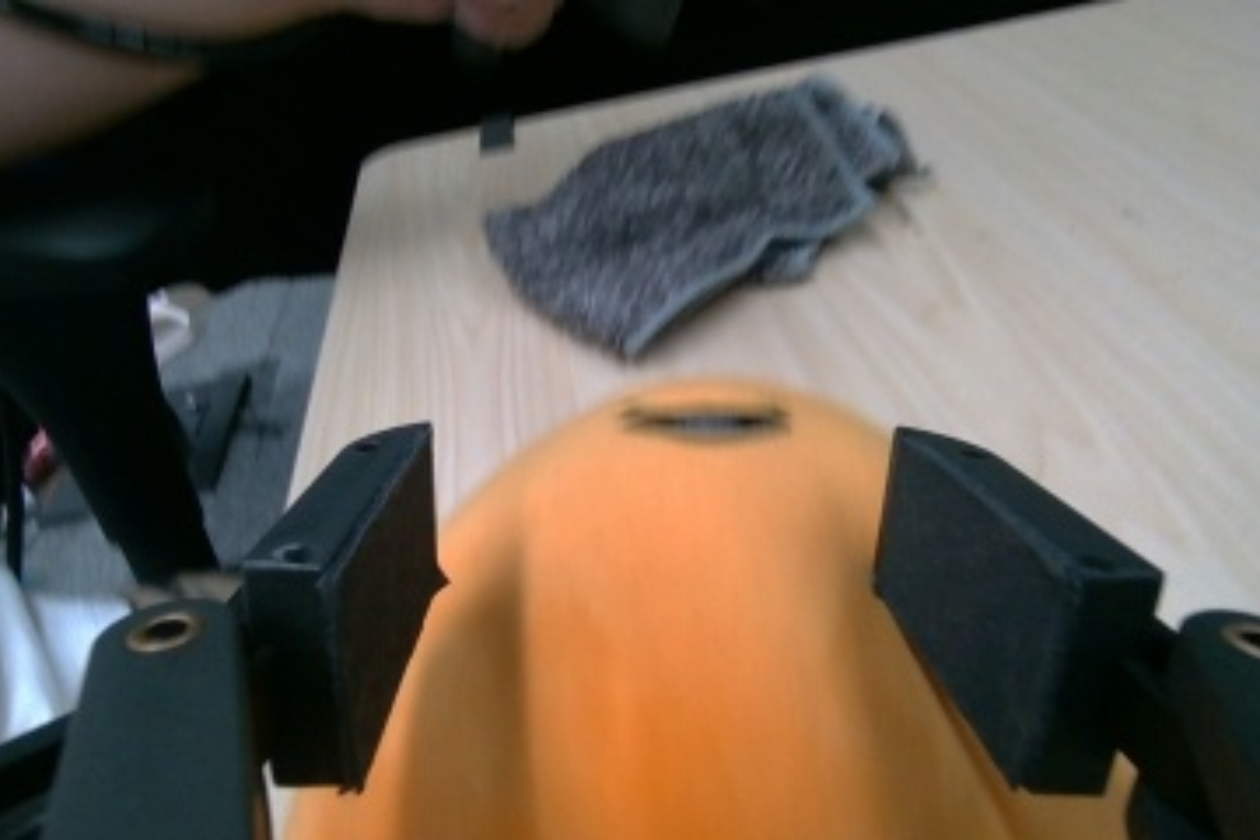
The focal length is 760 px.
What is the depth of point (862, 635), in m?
0.09
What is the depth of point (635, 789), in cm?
8.3
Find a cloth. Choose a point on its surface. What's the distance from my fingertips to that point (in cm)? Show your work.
Where the fingertips would meet: at (644, 464), depth ≈ 11.2 cm
Cloth: at (705, 204), depth ≈ 31.5 cm
Ahead = object depth − fingertip depth = 31.5 − 11.2 = 20.3 cm
Right of the fingertips ≈ 4.1 cm
Down from the fingertips ≈ -9.6 cm
Total distance = √(ahead² + right² + down²) = √(20.3² + 4.1² + (-9.6)²) = 22.8 cm
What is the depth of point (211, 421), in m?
1.38
